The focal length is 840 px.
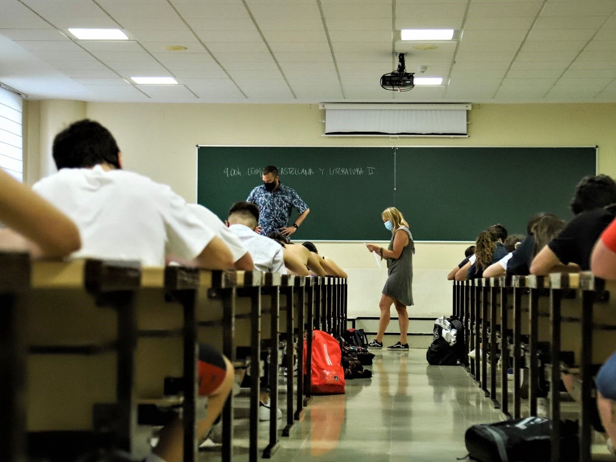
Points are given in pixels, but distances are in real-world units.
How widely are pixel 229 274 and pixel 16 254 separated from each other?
1.38 metres

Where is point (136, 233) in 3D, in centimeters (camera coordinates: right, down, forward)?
(-43, 1, 213)

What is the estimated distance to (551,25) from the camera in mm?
6886

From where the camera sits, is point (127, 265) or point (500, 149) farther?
point (500, 149)

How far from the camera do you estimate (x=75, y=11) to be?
267 inches

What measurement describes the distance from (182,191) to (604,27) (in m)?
5.73

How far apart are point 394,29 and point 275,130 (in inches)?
148

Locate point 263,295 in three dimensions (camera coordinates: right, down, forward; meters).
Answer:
(-0.17, 0.25, 3.27)

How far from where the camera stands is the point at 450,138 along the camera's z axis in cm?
1047

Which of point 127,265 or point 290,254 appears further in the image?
point 290,254

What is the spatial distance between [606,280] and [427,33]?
5604mm

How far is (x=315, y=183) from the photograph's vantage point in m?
10.6

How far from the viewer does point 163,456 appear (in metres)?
2.19

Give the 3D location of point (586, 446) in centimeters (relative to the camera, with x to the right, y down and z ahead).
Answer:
(79, 61, 236)

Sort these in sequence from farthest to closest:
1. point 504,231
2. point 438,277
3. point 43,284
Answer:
1. point 438,277
2. point 504,231
3. point 43,284

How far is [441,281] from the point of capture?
10549 millimetres

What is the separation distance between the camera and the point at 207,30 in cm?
726

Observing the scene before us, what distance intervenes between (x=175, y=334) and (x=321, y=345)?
335 cm

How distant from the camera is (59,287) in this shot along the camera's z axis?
3.78 ft

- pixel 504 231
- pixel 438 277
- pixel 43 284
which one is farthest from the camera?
pixel 438 277

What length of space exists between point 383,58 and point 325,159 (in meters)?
2.67

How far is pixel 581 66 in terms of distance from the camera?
835 centimetres

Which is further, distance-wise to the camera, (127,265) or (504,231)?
(504,231)
